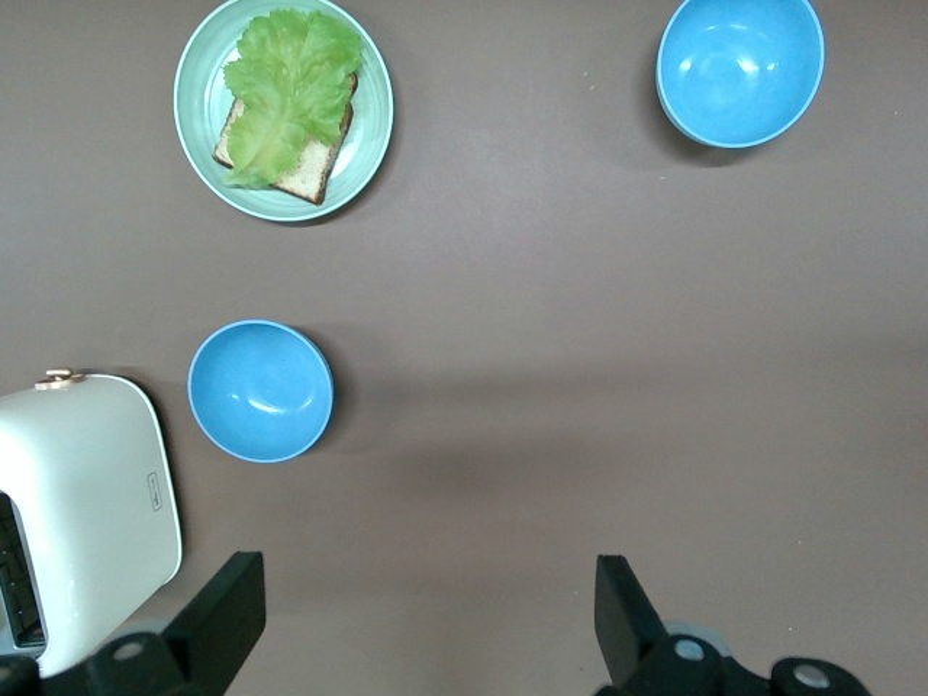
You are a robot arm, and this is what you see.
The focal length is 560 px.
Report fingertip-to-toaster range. I estimate 0.424 meters.
